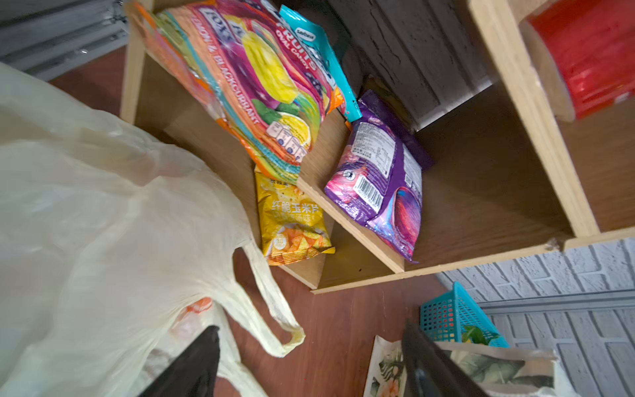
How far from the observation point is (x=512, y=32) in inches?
4.09

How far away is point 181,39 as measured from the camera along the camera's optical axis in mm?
136

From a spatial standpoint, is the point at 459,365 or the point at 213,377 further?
the point at 459,365

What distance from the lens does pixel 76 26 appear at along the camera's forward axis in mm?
294

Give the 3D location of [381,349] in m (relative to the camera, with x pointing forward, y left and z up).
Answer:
(0.429, -0.134, -0.257)

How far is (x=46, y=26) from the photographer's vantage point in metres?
0.28

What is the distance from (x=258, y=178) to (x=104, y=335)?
24.9 cm

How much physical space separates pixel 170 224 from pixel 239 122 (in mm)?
81

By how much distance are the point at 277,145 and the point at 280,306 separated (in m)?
0.19

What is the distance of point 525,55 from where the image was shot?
10.8 centimetres

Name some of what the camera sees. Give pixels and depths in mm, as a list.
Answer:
- pale-yellow plastic bag [103, 223]: 129 mm
- purple snack packet [381, 185]: 231 mm

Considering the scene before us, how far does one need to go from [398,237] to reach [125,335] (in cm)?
24.0

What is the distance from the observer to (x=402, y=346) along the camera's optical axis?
0.300 ft

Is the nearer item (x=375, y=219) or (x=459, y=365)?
(x=375, y=219)

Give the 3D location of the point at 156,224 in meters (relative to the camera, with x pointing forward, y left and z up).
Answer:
(0.148, 0.103, -0.011)

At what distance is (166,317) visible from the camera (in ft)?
0.52

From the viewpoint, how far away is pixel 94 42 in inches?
11.73

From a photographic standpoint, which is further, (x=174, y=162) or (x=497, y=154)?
(x=497, y=154)
